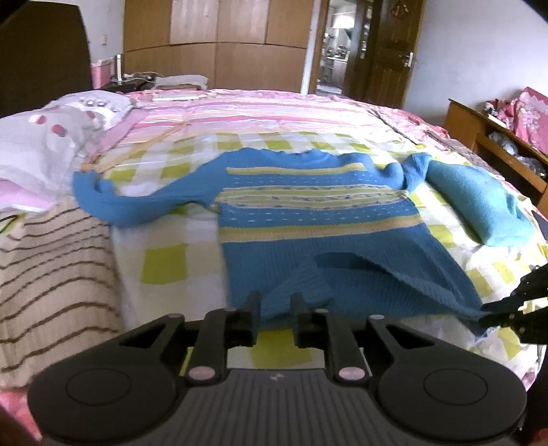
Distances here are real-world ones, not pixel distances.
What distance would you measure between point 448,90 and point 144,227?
272.1cm

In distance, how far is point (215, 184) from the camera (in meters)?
0.39

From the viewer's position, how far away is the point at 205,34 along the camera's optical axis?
1621 mm

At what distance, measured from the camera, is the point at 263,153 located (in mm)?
484

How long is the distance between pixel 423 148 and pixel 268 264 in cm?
79.4

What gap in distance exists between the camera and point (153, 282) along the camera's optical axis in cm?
26.0

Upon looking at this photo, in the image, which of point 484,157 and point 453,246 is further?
point 484,157

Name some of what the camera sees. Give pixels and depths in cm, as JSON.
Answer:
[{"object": "checked bed sheet", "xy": [164, 264], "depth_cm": 28.0}]

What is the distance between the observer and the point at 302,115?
0.85 m

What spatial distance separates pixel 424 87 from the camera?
2.00m

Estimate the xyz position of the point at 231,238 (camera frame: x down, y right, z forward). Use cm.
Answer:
(0.0, -5.6, 31.7)

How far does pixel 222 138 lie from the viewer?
0.59m

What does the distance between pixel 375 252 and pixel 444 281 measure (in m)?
0.11

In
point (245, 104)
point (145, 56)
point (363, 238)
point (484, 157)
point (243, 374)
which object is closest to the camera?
point (243, 374)

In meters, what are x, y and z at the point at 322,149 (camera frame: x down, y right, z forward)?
(-0.213, 0.112, 0.583)

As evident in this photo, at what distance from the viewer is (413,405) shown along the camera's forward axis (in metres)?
0.04

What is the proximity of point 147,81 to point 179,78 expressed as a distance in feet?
0.70

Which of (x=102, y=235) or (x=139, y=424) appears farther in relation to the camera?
(x=102, y=235)
